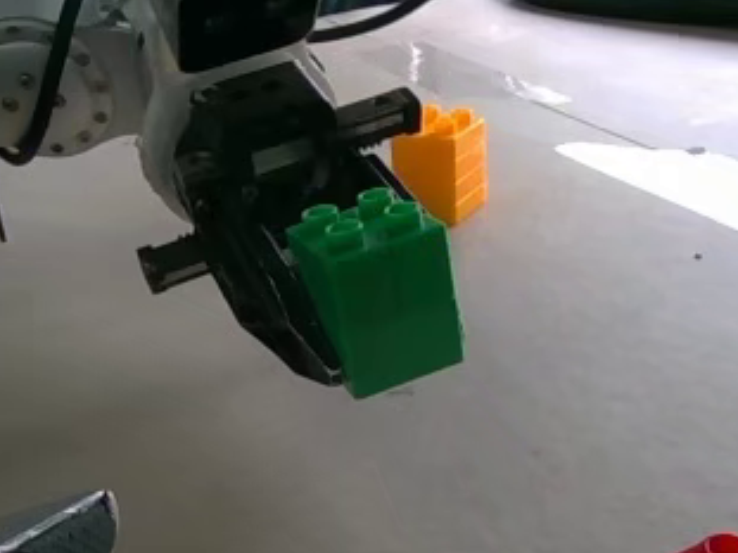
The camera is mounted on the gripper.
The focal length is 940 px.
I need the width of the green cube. about 3.4 centimetres
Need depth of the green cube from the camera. about 22.0 centimetres
